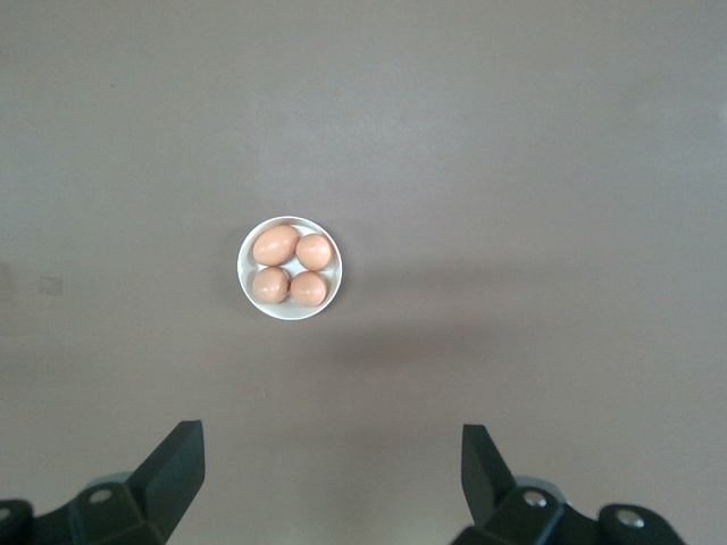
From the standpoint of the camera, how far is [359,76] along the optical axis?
1.648 ft

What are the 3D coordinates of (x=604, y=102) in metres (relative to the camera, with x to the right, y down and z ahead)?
(0.274, -0.198, 0.501)

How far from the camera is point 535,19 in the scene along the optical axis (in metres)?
0.49

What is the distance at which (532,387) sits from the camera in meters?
0.56

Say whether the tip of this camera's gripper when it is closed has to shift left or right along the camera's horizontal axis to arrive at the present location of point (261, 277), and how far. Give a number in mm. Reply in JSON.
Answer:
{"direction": "left", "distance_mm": 109}

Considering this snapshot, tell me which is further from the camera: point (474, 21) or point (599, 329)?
point (599, 329)

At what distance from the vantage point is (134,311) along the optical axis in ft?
1.83

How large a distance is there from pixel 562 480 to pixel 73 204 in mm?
724

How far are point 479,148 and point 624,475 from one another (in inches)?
18.60

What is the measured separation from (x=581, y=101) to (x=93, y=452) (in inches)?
30.14

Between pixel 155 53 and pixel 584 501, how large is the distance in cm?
78.5

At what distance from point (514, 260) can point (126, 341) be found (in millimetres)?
501

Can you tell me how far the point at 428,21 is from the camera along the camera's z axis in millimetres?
490

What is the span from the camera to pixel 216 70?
504mm

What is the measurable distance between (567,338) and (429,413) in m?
0.20

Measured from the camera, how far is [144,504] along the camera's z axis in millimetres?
112

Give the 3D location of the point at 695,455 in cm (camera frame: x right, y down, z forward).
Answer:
(43.4, 24.0, 57.5)

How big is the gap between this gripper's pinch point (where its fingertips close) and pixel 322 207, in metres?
0.39

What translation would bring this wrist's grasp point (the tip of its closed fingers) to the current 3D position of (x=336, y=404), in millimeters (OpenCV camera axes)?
(-28, 111, 410)

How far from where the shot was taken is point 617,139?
1.667 ft

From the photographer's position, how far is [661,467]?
1.898 ft

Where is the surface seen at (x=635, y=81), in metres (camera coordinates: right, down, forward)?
(0.307, -0.221, 0.497)

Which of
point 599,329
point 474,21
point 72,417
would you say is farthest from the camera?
point 72,417

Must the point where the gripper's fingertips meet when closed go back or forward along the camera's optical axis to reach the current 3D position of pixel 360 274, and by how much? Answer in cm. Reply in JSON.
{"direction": "forward", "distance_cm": 37.8}

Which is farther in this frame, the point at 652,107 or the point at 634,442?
the point at 634,442

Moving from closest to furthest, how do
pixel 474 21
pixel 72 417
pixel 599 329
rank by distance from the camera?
pixel 474 21 → pixel 599 329 → pixel 72 417
